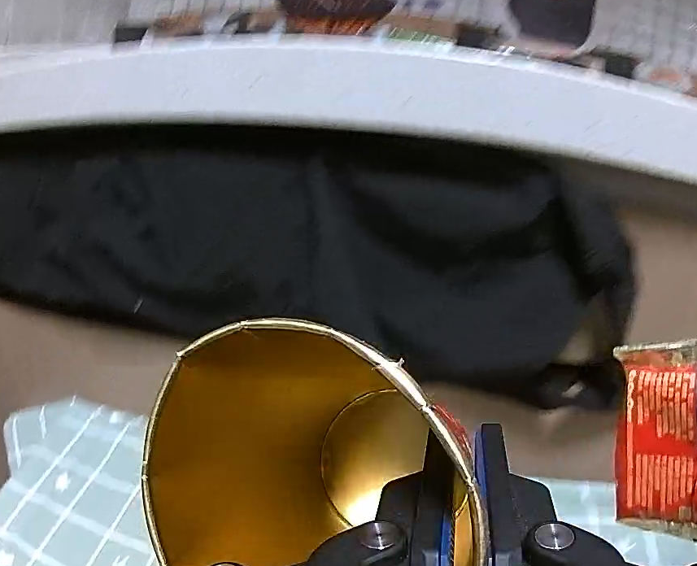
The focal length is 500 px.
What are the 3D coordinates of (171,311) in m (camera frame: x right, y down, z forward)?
(-0.148, 0.022, 0.396)

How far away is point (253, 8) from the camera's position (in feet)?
2.77

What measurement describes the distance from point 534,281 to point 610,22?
693 mm

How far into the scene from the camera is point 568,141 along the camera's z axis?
28.1 centimetres

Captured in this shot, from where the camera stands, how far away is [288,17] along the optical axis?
33.02 inches

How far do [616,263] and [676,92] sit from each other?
69.4 cm

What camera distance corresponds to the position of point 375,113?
0.30 metres

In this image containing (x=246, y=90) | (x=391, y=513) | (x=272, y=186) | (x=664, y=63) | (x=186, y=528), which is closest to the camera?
(x=391, y=513)

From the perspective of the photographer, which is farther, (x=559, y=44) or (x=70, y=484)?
(x=559, y=44)

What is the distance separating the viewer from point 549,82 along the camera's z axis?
0.887ft

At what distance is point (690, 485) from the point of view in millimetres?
150

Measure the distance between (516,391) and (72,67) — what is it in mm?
430

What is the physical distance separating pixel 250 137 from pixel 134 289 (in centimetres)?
15.9

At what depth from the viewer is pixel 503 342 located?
1.088 feet

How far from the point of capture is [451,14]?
0.78m

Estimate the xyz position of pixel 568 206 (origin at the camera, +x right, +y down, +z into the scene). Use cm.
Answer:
(13.9, -5.1, 29.7)

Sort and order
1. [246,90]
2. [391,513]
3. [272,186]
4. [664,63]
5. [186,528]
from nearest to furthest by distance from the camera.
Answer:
[391,513] → [186,528] → [246,90] → [272,186] → [664,63]

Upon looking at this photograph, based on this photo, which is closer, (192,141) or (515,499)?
(515,499)

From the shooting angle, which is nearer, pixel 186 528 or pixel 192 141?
pixel 186 528

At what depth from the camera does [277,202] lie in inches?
13.55

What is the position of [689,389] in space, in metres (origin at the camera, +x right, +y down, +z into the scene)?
(0.129, 0.041, 0.157)

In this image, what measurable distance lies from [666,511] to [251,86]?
33.1 cm

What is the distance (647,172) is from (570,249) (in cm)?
7.5
